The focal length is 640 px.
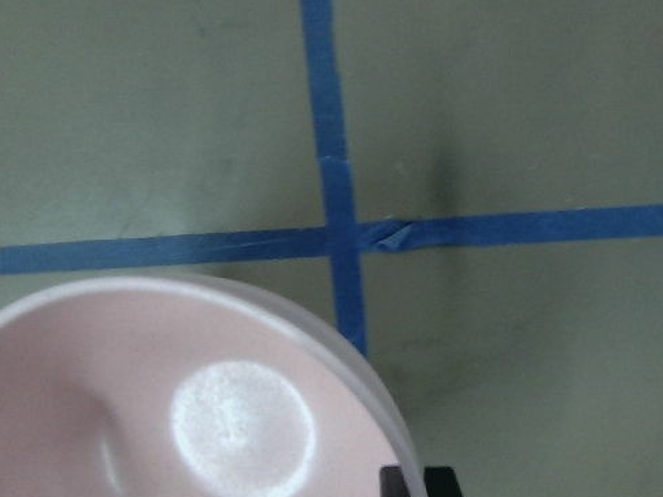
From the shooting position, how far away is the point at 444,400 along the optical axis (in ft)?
0.691

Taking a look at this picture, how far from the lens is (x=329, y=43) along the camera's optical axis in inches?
7.76

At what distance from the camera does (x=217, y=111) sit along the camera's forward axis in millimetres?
206

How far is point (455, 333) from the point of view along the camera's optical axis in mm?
206

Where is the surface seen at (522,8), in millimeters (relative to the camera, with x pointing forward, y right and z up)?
(187, 56, 70)

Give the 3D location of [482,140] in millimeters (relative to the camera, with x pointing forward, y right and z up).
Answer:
(195, 47, 33)

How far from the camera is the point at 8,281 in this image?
8.90 inches

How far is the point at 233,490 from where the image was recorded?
191 millimetres

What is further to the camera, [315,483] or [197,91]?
[197,91]

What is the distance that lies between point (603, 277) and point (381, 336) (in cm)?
7.3

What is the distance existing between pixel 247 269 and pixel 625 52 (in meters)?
0.134

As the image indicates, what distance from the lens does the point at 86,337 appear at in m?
0.162

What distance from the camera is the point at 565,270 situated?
0.198 m

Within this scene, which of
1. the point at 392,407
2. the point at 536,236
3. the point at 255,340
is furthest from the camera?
the point at 536,236

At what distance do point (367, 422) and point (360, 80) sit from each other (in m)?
0.102

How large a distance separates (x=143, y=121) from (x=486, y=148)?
109mm

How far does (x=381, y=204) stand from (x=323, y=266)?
0.091 feet

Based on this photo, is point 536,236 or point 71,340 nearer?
point 71,340

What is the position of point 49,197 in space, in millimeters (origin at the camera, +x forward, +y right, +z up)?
(219, -93, 17)

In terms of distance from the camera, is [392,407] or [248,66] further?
[248,66]

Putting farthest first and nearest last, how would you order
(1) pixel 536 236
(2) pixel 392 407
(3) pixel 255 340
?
(1) pixel 536 236 > (3) pixel 255 340 > (2) pixel 392 407

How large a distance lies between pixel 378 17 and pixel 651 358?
0.450ft

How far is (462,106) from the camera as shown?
19.4 centimetres
